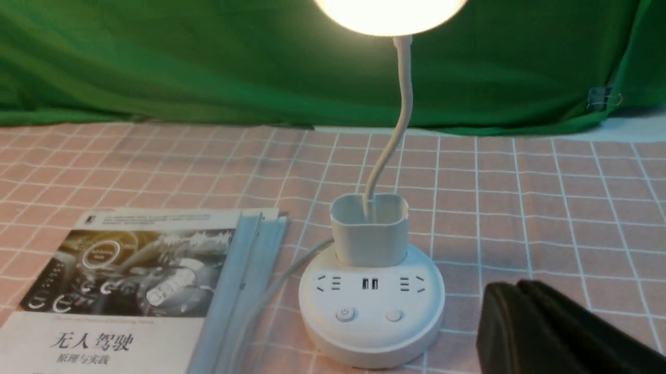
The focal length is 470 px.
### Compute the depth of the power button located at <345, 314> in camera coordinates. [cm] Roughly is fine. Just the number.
40

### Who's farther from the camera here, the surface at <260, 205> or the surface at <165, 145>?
surface at <165, 145>

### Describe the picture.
A lit lamp on a bendy neck is plugged into a round white power strip on a checked surface, with a book to the left and a green cloth behind.

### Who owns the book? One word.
Unknown

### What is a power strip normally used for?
It supplies electricity to devices plugged into it.

